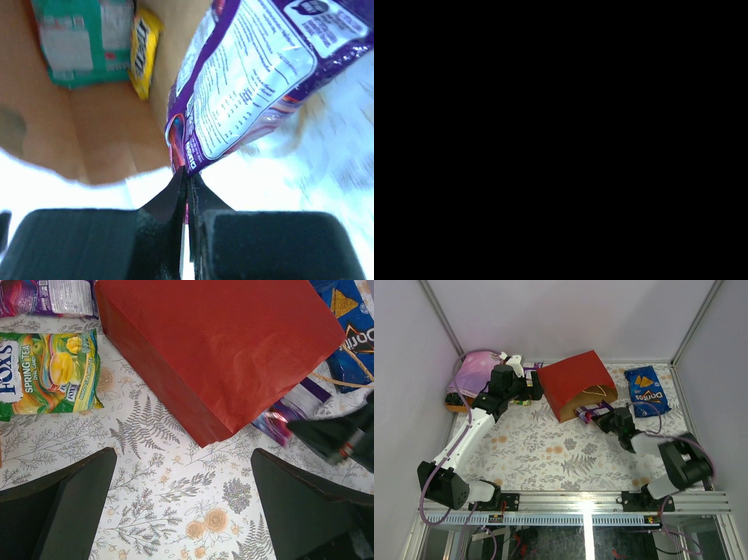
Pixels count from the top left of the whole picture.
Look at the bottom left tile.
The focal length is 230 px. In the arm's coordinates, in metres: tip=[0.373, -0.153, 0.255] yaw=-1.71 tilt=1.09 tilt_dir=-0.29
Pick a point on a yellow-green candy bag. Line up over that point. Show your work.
Yellow-green candy bag: pixel (47, 373)
Where the gripper would land: (142, 460)
Error right in the image ≈ -0.148 m
Error up in the image ≈ 0.124 m
Image right, in the arm's axes = (cos(yaw), sin(yaw)) = (cos(-1.71), sin(-1.71)) = (-0.139, -0.990)
Image up, in the arm's axes = (-sin(yaw), cos(yaw)) = (0.990, -0.139)
Move = error right × image right + error up × image up = -0.148 × (-0.139, -0.990) + 0.124 × (0.990, -0.139) = (0.143, 0.129) m
New position = tip + move = (0.373, -0.153) + (0.143, 0.129) = (0.516, -0.024) m
Distance to move = √(0.143² + 0.129²) = 0.193 m
Lined up before the move (within 0.02 m)? 0.193 ≥ 0.02, so no
